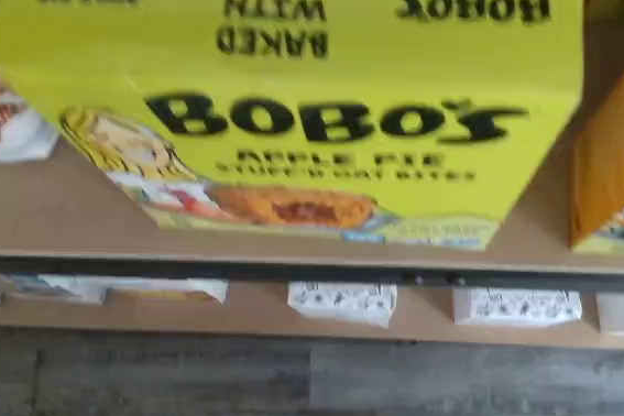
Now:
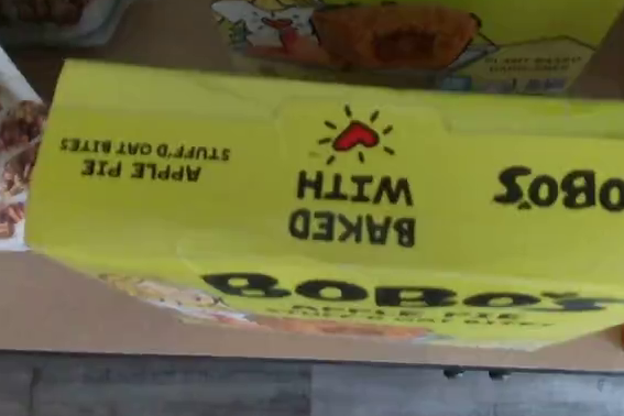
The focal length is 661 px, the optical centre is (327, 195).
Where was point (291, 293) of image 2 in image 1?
[227, 124]
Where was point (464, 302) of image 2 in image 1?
[381, 127]
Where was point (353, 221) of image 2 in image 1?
[273, 36]
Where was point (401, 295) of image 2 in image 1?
[323, 118]
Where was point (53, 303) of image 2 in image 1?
[36, 209]
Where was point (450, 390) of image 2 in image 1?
[444, 370]
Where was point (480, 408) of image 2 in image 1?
[477, 391]
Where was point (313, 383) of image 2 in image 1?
[311, 366]
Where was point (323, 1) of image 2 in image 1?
out of view
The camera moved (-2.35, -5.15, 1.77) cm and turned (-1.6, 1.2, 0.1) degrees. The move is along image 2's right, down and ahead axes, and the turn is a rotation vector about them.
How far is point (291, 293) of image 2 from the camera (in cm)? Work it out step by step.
Match in image 1: (227, 124)
Lens distortion: small
With the camera's turn undone = (227, 124) rotated by (1.6, -1.2, -0.1) degrees = (212, 105)
Parallax in y = 105 - 293 = -188 px
Pixels from centre = 105 - 195 = -90 px
Depth = (focal length · move down - pixels from centre · move ahead) / parallax = (661 · (-5.15) - (-90) · 1.77) / (-188) = (-3404.15 - (-159.3)) / (-188) = -3244.85 / (-188) = 17.3 cm
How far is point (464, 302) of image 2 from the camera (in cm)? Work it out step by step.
Match in image 1: (381, 127)
Lens distortion: small
With the camera's turn undone = (381, 127) rotated by (1.6, -1.2, -0.1) degrees = (367, 108)
Parallax in y = 108 - 302 = -194 px
Pixels from centre = 108 - 195 = -87 px
Depth = (focal length · move down - pixels from centre · move ahead) / parallax = (661 · (-5.15) - (-87) · 1.77) / (-194) = (-3404.15 - (-153.99)) / (-194) = -3250.16 / (-194) = 16.8 cm
